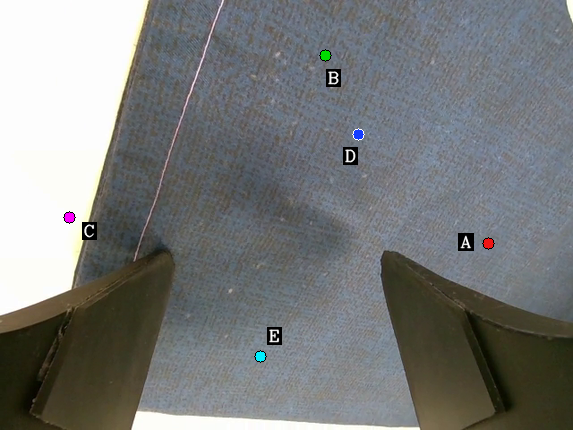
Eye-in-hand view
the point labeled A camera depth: 193mm.
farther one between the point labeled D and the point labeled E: The point labeled E.
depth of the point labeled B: 127mm.
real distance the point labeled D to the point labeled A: 107mm.
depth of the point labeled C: 132mm.
